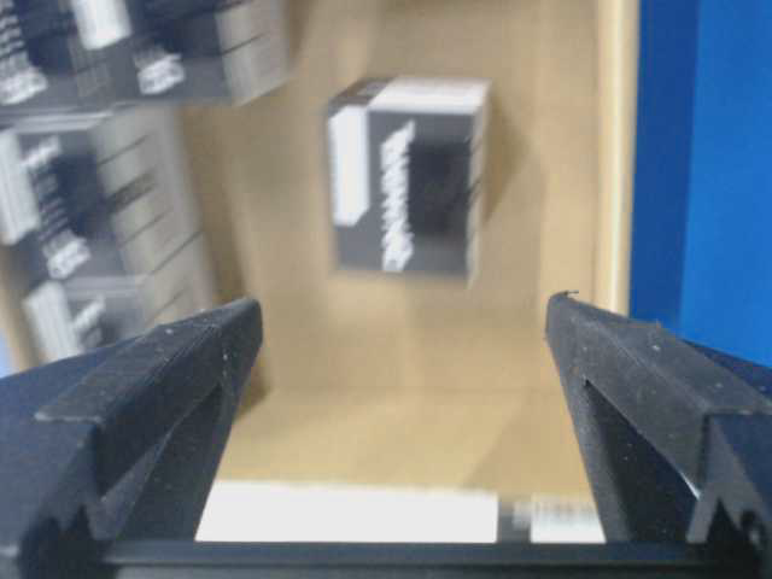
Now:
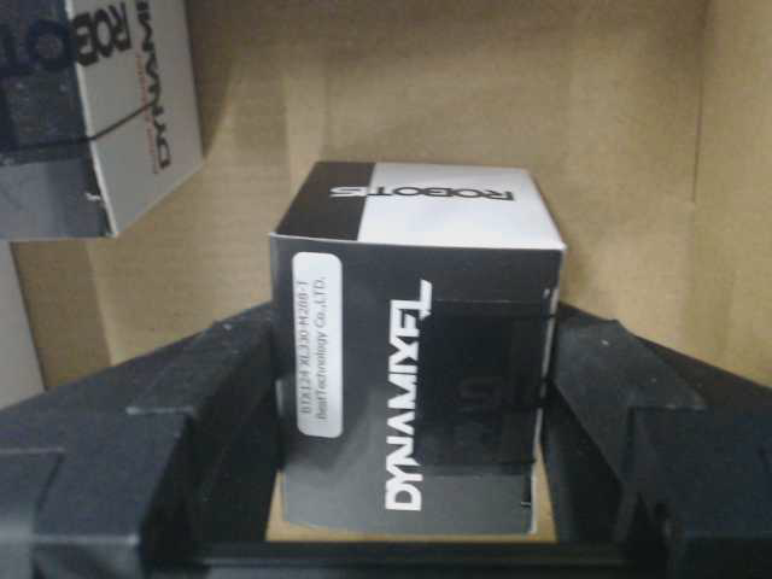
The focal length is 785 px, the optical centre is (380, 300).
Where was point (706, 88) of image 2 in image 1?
[592, 27]
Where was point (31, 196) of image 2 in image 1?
[203, 76]
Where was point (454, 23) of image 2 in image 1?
out of view
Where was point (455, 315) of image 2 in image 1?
[421, 137]
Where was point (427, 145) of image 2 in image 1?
[425, 65]
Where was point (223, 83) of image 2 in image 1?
[304, 27]
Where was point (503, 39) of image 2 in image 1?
out of view
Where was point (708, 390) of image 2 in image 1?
on the gripper
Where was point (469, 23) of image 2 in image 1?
out of view
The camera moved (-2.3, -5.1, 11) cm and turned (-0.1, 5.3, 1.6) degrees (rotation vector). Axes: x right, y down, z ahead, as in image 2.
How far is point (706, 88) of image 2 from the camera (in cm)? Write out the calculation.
Same point in image 1: (592, 27)
Lens distortion: small
Without the rotation = (592, 27) rotated by (0.1, -5.3, -1.6) degrees = (508, 26)
Disparity in x = 508 - 706 = -198 px
Pixels from centre = 508 - 380 = 128 px
Depth = (focal length × move right - pixels from centre × move ahead) / disparity = (785 × (-2.3) - 128 × 11) / (-198) = (-1805.5 - 1408) / (-198) = -3213.5 / (-198) = 16.2 cm
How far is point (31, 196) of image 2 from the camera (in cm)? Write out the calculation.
Same point in image 1: (203, 76)
Lens distortion: small
Without the rotation = (203, 76) rotated by (0.1, -5.3, -1.6) degrees = (118, 75)
Disparity in y = 75 - 196 = -121 px
Pixels from centre = 75 - 300 = -225 px
Depth = (focal length × move down - pixels from centre × move ahead) / disparity = (785 × (-5.1) - (-225) × 11) / (-121) = (-4003.5 - (-2475)) / (-121) = -1528.5 / (-121) = 12.6 cm
